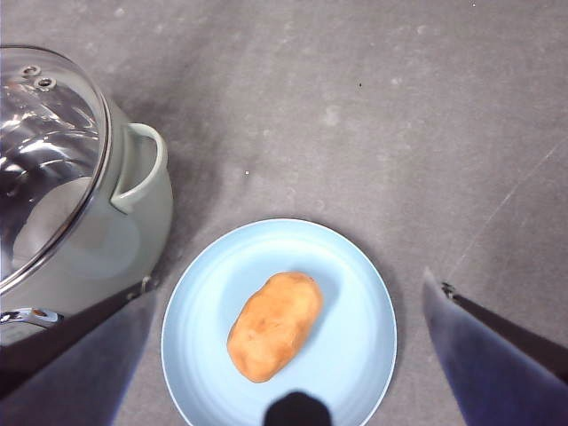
To move the potato onto the spot of the lid by the shortest path, which way does it go in the image, left or right?
left
If someone wants the gripper to touch the lid, which way, left or right, should they move it in the camera's view?
left
